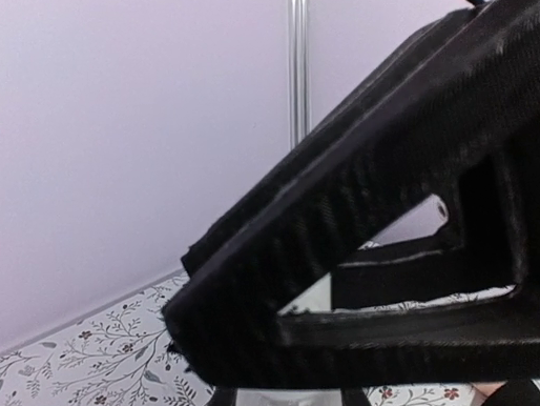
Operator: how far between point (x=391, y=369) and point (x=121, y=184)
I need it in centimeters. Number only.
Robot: 53
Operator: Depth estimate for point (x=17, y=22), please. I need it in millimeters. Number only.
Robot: 337
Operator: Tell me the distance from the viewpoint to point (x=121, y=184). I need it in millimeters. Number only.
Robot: 512
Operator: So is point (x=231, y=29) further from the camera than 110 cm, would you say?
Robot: No.
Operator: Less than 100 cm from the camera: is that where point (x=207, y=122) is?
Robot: Yes.
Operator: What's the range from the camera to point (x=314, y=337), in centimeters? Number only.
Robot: 5
